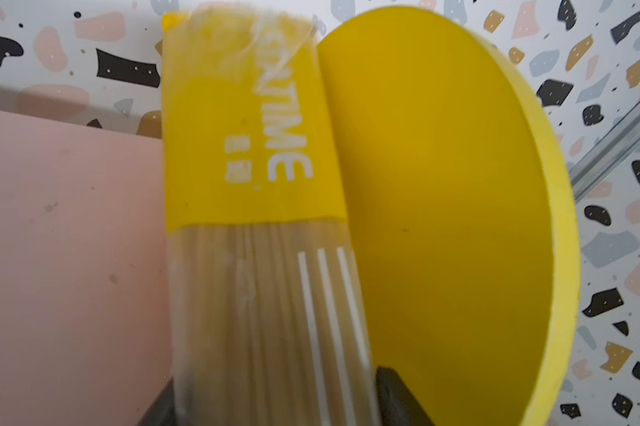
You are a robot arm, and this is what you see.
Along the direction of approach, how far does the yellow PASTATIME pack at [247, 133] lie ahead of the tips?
0.032 m
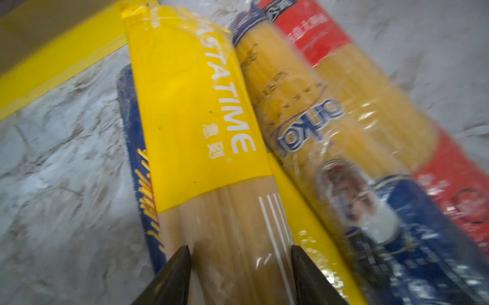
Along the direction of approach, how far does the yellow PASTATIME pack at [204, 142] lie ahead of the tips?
0.034 m
